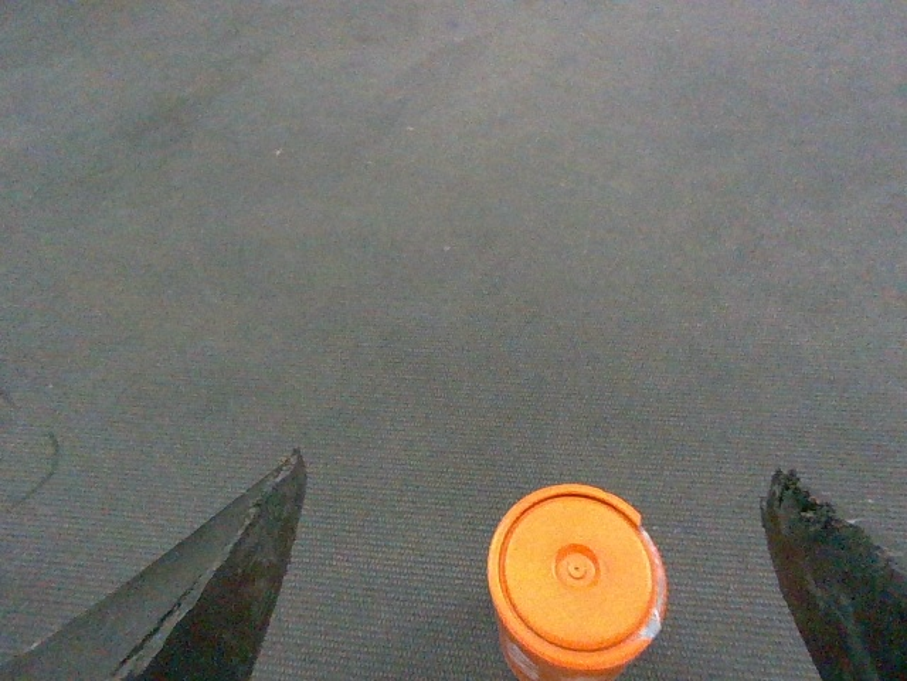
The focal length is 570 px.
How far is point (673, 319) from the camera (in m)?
0.302
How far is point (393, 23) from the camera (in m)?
0.622
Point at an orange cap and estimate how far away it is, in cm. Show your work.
Pixel: (577, 585)
Endpoints: (489, 578), (665, 578)
Apparent size = 665 - 489 = 176 px
Physical size ~ 4.4 cm
Depth = focal length * physical size / apparent size = 570 * 4.4 / 176 = 14.2 cm
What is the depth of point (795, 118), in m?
0.433
